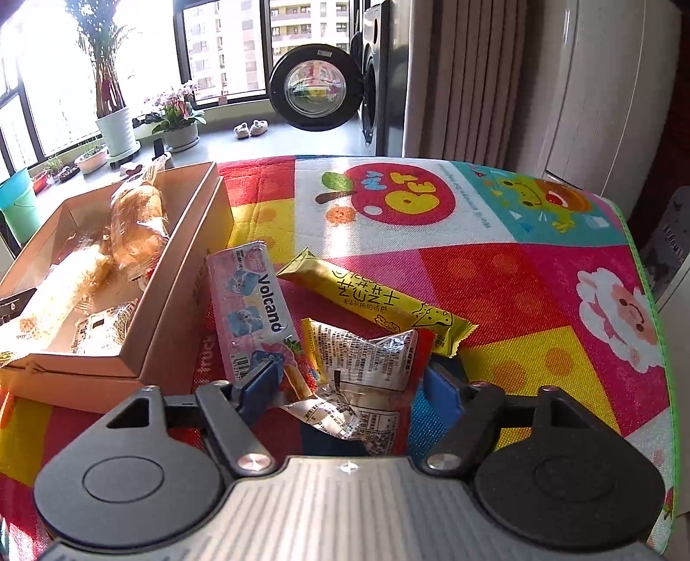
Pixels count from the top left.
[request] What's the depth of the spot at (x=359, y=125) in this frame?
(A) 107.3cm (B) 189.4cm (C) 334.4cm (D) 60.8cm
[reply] B
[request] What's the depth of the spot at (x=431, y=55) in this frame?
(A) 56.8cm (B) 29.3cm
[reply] A
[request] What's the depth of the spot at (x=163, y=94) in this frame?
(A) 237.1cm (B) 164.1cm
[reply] B
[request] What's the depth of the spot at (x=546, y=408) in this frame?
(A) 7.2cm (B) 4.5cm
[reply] A
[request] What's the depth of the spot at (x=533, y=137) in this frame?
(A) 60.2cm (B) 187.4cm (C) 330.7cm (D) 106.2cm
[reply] A
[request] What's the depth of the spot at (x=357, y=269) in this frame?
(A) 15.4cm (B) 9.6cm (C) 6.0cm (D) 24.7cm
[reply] D
